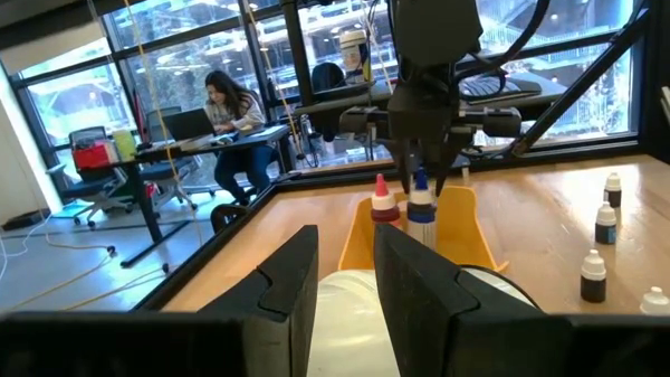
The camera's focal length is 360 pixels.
(1) How far is the bottle near (594, 264) in front of your fingers, counting only the direction they point? Reply in plain English.
Solution: Something like 21.2 centimetres.
(2) Shift the hand to face the bottle near (594, 264): how much over and up or down? Reply in plain English.
Solution: Move 26.9 centimetres to the right and 14.7 centimetres down to align with the bottle near (594, 264).
